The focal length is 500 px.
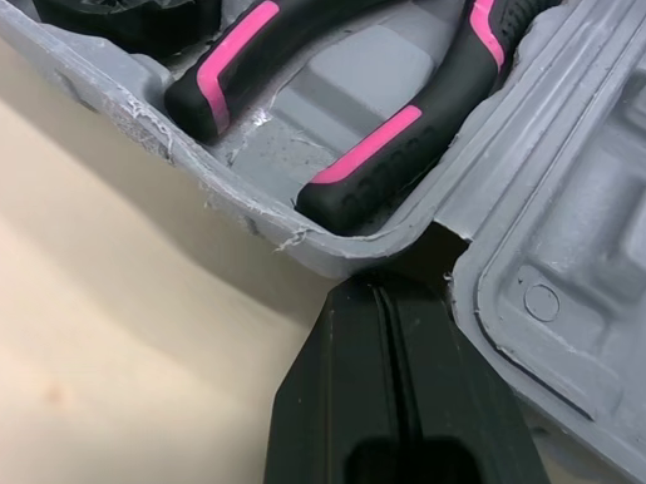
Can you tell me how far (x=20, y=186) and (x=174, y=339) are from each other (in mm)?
51

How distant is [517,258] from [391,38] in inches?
2.50

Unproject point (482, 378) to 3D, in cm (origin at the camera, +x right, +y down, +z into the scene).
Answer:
(2.0, 1.7, 6.2)

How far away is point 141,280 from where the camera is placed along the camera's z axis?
10.2cm

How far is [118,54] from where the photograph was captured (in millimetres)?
102

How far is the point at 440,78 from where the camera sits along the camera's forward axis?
104mm

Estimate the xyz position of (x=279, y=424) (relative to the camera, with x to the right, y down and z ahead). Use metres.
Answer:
(-0.005, 0.022, 0.061)

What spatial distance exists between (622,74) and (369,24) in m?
0.06

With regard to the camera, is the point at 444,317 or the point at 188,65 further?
the point at 188,65

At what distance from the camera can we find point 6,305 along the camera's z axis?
0.10m

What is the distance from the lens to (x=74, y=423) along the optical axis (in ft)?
0.29

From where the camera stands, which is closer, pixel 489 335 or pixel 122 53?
pixel 489 335

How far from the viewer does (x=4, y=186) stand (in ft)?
0.36

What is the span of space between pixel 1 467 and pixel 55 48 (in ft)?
0.26

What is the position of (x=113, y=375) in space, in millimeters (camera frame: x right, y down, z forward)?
(-40, 25, 94)

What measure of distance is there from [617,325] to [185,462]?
8.5cm

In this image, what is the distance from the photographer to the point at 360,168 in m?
0.09

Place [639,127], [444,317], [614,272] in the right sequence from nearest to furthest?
[444,317] → [614,272] → [639,127]

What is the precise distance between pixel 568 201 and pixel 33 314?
0.11 meters

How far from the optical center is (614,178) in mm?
108

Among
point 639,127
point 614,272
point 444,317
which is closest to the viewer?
point 444,317

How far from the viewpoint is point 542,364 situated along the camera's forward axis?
78 millimetres

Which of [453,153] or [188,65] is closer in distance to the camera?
[453,153]
